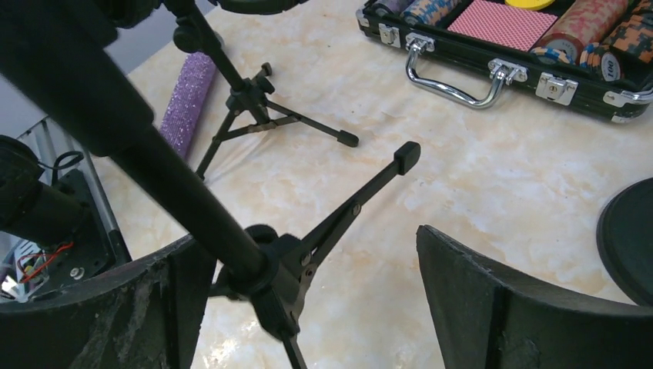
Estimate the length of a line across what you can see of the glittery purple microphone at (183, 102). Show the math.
Actual span: about 3.8 cm
Opposite edges: (171, 98), (201, 108)
Span in pixels = sqrt((201 - 171)^2 + (108 - 98)^2) = 32 px
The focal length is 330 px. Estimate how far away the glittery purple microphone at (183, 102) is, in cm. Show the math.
Distance = focal length * actual span / span in pixels = 330 * 3.8 / 32 = 39.2 cm
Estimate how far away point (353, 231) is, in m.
0.296
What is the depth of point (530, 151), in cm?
28.2
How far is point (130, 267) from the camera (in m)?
0.096
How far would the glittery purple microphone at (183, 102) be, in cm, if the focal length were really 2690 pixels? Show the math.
Distance = focal length * actual span / span in pixels = 2690 * 3.8 / 32 = 319.4 cm
